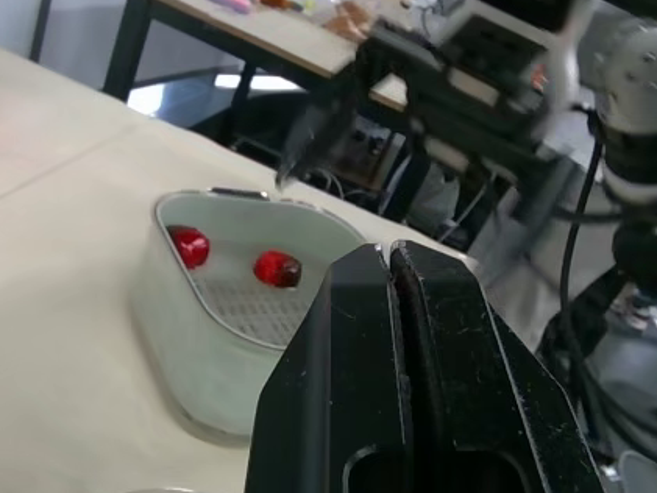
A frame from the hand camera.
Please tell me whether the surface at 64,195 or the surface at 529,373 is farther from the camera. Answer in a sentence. Of the surface at 64,195 and the surface at 529,373, the one farther from the camera is the surface at 64,195.
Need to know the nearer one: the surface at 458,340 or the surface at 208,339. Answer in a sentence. When the surface at 458,340 and the surface at 208,339 are compared by distance to the camera, the closer is the surface at 458,340.
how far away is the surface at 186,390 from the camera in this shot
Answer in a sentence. The camera's distance to the surface at 186,390 comes out to 0.320 m.
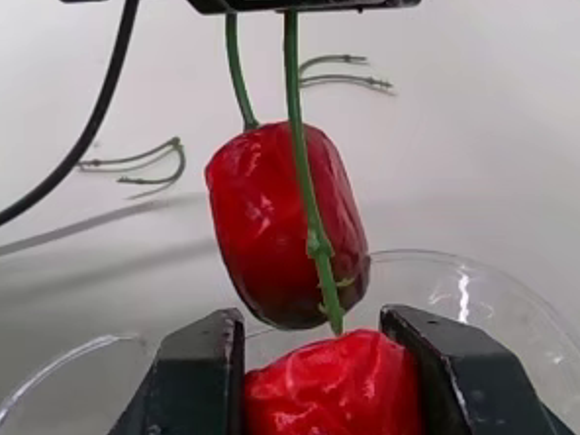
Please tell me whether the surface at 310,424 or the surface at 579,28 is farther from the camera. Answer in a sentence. Of the surface at 310,424 and the surface at 579,28, the one farther from the camera is the surface at 579,28.
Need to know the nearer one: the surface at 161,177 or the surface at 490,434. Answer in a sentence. When the surface at 161,177 and the surface at 490,434 are compared by distance to the camera, the closer is the surface at 490,434.
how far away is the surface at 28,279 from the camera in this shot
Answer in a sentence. The camera's distance to the surface at 28,279 comes out to 0.308 m.
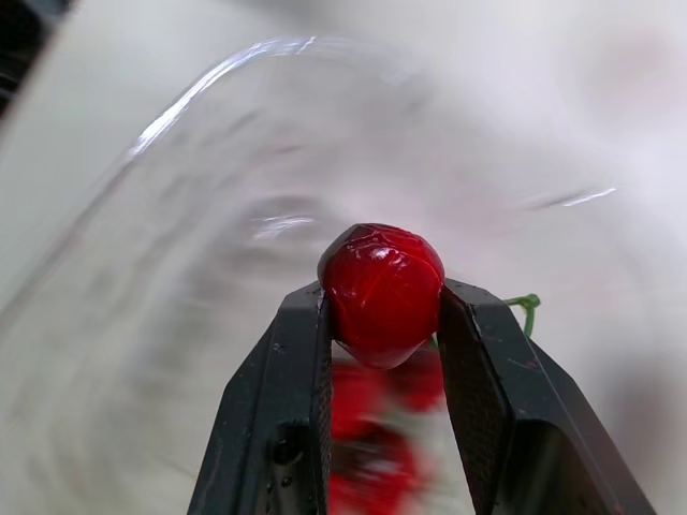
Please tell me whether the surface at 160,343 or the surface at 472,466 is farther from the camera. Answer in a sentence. Of the surface at 160,343 and the surface at 472,466, the one farther from the camera is the surface at 160,343.
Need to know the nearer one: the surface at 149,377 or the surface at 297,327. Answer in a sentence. When the surface at 149,377 and the surface at 297,327 are compared by distance to the camera, the closer is the surface at 297,327.
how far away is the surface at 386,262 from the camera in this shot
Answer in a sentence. The camera's distance to the surface at 386,262 comes out to 0.082 m.
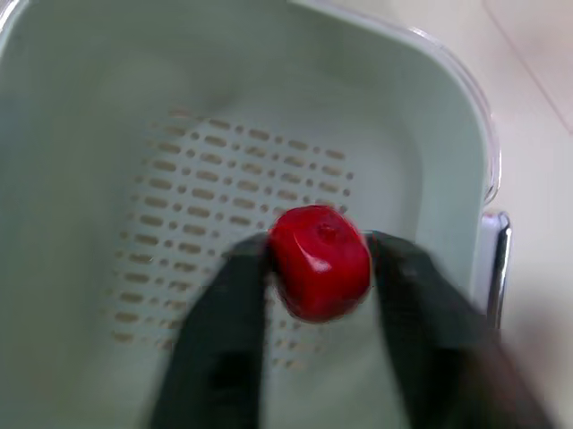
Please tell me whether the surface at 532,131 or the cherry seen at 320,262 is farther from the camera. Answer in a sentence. Of the surface at 532,131 and the cherry seen at 320,262, the one farther from the camera is the surface at 532,131.
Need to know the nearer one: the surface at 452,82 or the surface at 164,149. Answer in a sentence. When the surface at 452,82 and the surface at 164,149 are compared by distance to the camera, the closer is the surface at 452,82.
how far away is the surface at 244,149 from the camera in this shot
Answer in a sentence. The camera's distance to the surface at 244,149 comes out to 0.154 m.
